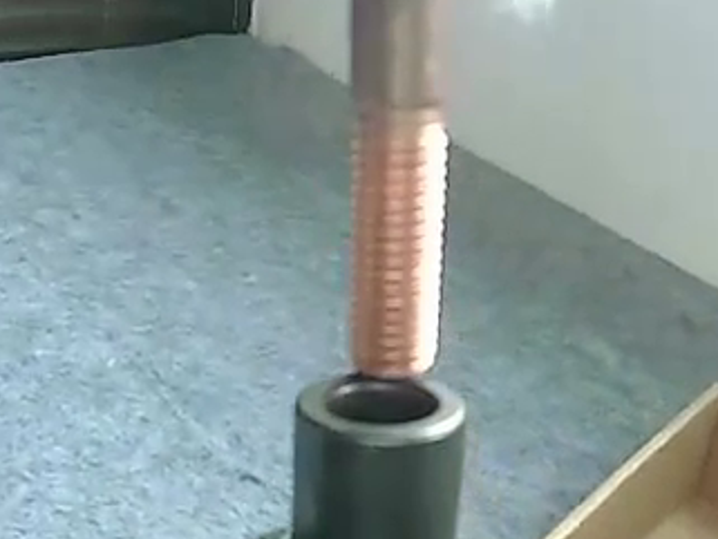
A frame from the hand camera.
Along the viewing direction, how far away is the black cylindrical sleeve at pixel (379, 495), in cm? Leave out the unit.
9.9

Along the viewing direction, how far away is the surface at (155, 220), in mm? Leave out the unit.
535

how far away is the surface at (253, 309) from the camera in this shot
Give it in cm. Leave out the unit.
47.0

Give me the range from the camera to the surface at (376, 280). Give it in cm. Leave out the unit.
11.2

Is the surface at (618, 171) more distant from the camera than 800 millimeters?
no

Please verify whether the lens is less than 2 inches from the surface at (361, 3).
no

